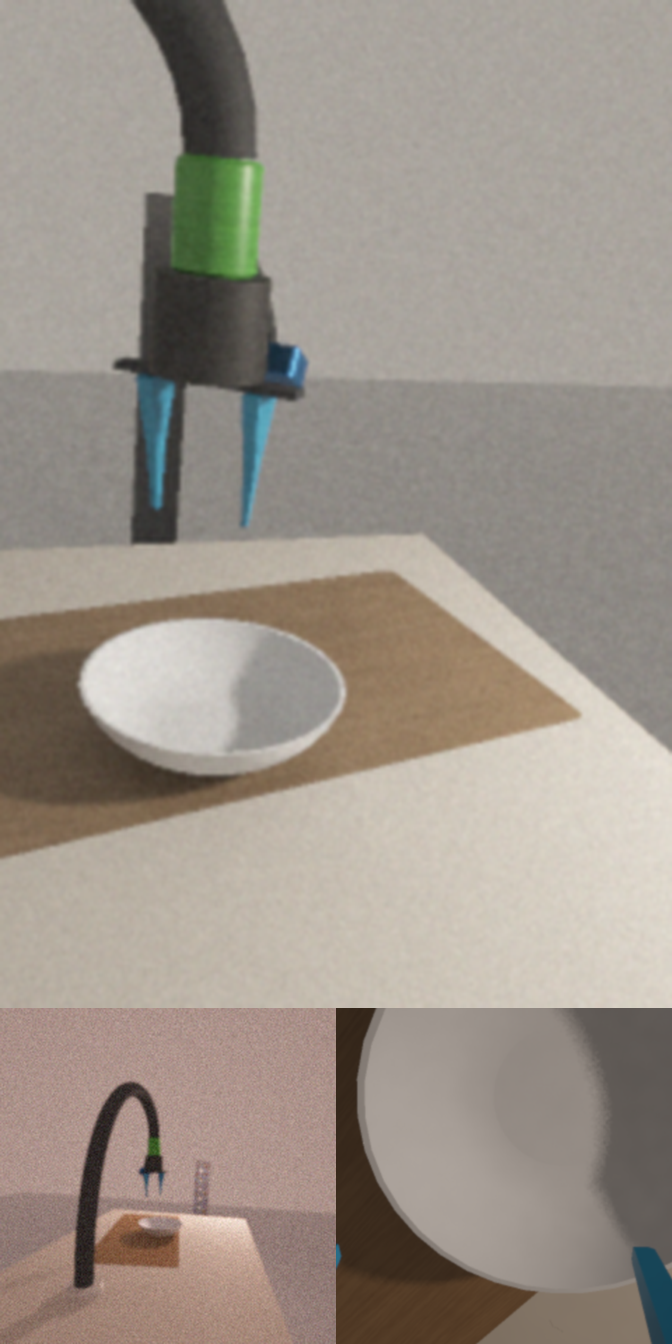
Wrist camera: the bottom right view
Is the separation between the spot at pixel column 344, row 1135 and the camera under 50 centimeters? Yes.
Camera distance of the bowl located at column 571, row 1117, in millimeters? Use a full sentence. Relative to the camera, the bowl located at column 571, row 1117 sits at a depth of 244 millimeters.
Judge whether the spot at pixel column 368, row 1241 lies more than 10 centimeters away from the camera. Yes.
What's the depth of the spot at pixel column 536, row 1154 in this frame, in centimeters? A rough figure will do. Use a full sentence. Measured from the camera, the spot at pixel column 536, row 1154 is 25 centimeters away.
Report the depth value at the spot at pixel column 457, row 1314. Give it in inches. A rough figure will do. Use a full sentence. The distance from the camera to the spot at pixel column 457, row 1314 is 12 inches.
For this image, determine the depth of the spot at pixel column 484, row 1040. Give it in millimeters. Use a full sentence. The spot at pixel column 484, row 1040 has a depth from the camera of 228 millimeters.
